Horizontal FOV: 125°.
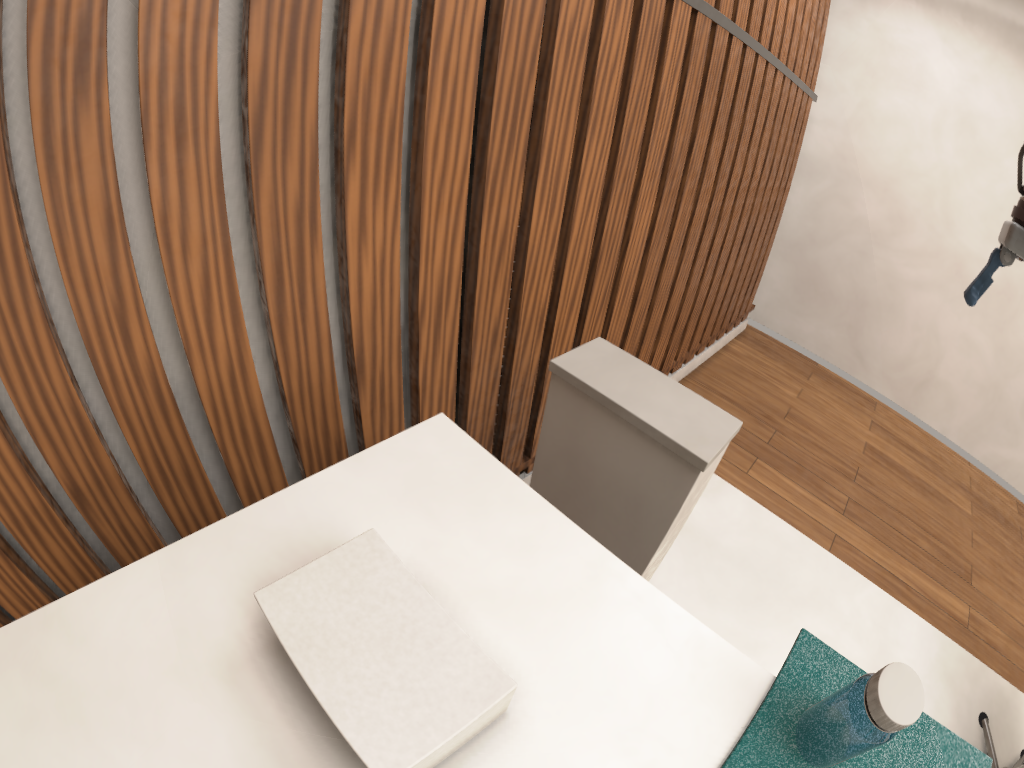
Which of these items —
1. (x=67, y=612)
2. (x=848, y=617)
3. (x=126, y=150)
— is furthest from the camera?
(x=848, y=617)

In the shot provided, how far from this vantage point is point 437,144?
2.126ft

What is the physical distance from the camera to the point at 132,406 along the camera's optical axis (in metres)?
0.493

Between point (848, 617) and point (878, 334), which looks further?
point (878, 334)

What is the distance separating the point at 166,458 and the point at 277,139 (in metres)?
0.479

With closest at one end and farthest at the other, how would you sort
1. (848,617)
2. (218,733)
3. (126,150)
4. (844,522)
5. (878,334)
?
(218,733)
(126,150)
(848,617)
(844,522)
(878,334)

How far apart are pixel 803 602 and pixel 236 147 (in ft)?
5.585

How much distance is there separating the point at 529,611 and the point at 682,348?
1724 millimetres

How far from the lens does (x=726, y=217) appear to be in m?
1.607

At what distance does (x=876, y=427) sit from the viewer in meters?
1.986

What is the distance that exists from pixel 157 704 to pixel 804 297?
3169 mm

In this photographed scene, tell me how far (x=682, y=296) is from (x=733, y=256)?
452mm

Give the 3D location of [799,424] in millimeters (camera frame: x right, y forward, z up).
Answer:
(1359, 1935, -191)

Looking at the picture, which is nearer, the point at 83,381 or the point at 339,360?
the point at 83,381

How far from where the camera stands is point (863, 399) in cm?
219.3

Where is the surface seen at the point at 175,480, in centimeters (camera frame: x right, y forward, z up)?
(-52.2, 59.1, -15.0)

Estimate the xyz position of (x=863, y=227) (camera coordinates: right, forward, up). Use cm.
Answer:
(199.1, 204.5, 88.6)

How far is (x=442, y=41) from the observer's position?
0.548 m

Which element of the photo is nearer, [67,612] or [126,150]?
[67,612]

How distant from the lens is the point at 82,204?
33.7cm

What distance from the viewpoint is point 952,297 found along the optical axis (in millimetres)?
1759

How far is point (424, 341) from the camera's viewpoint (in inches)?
33.46

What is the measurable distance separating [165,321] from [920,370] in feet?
10.658
